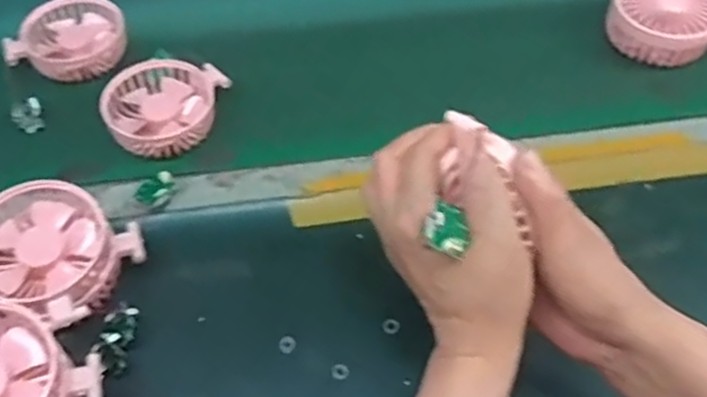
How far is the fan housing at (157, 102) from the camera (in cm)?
59.8
